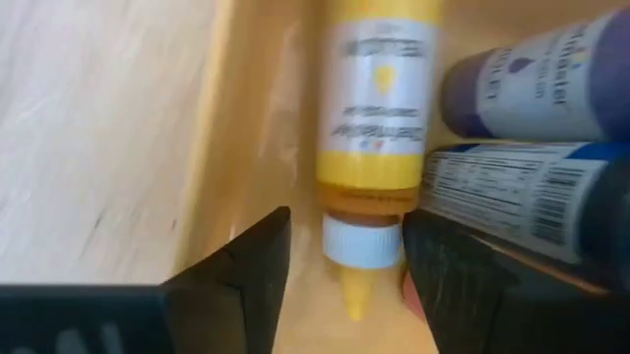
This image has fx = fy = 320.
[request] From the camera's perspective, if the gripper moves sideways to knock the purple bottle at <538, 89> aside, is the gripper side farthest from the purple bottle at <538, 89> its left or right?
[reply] left
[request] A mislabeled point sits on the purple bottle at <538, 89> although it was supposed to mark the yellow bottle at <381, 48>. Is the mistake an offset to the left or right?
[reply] right
